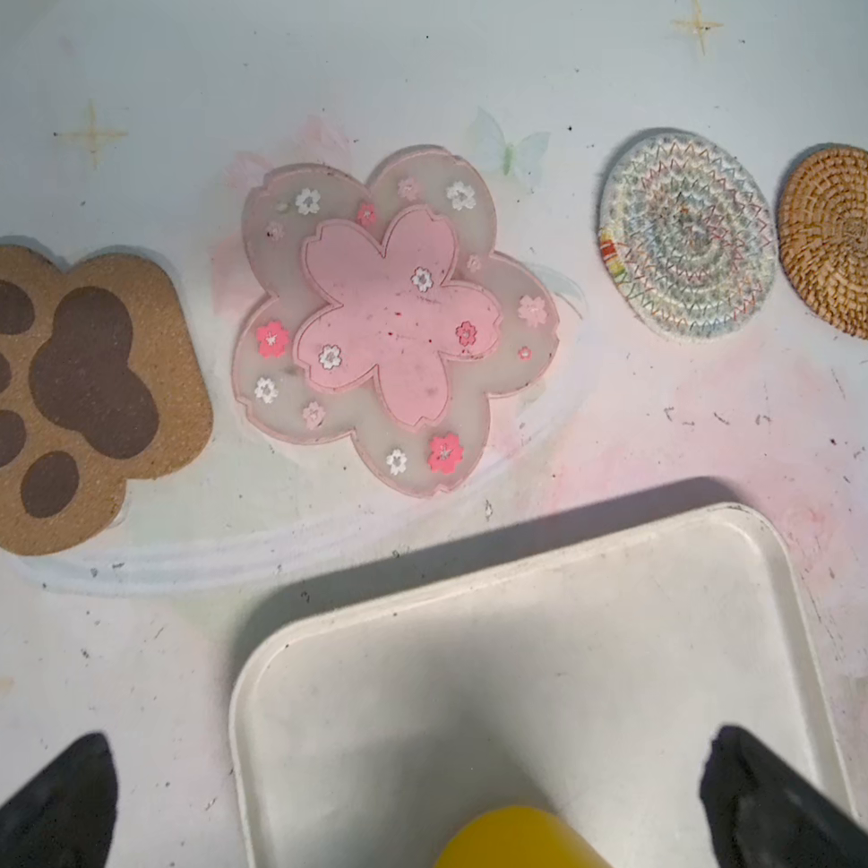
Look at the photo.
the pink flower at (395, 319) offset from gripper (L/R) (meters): 0.004 to the left
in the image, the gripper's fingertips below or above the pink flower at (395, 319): below
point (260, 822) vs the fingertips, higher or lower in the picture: lower
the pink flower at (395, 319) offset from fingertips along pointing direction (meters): 0.208
